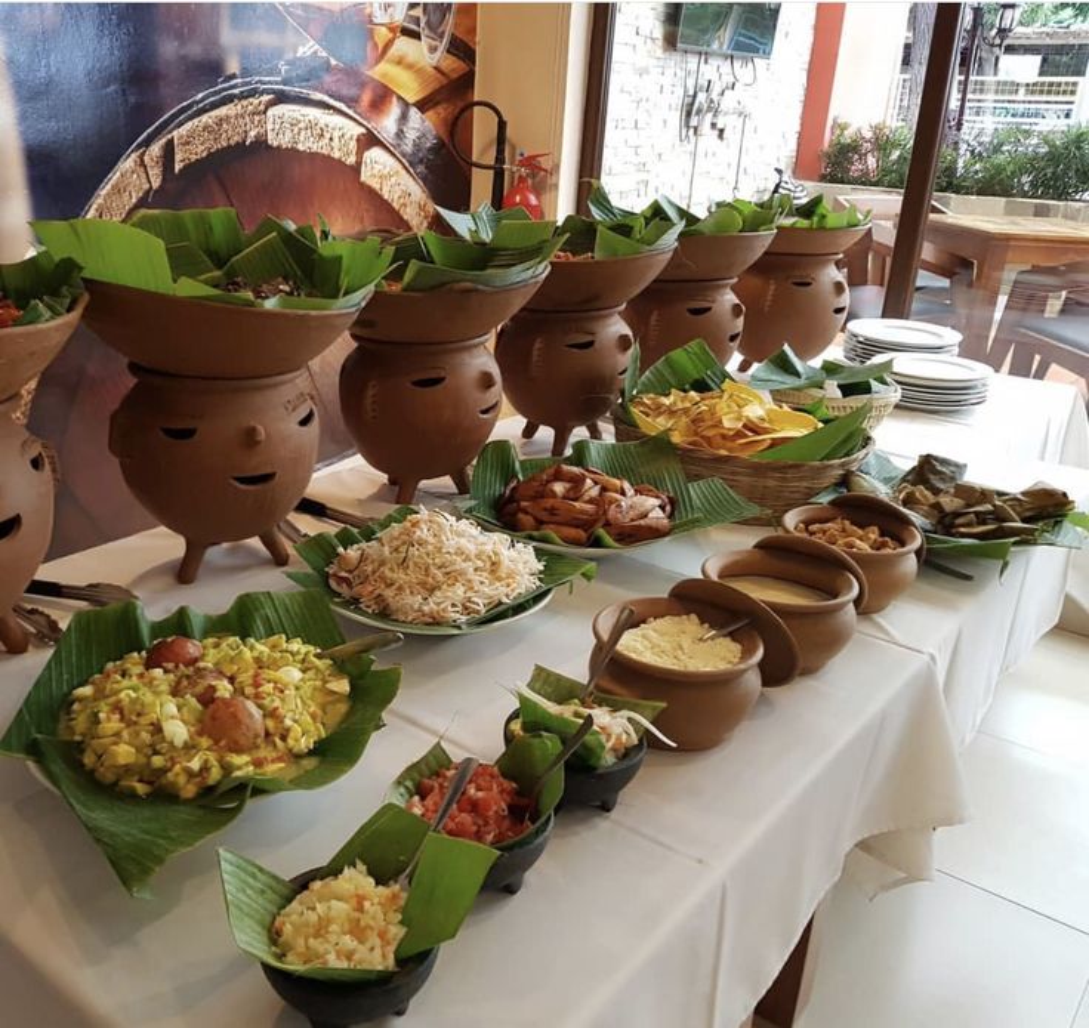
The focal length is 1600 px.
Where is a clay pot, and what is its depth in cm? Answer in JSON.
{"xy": [209, 333], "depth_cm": 179.7}
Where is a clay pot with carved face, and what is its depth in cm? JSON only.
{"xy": [426, 379], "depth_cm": 214.7}
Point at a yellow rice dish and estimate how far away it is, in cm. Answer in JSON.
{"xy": [203, 712], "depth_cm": 157.1}
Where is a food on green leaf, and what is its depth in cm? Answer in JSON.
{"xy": [222, 258], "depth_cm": 206.4}
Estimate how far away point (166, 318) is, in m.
1.79
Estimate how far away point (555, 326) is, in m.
2.41
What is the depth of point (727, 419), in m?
2.33
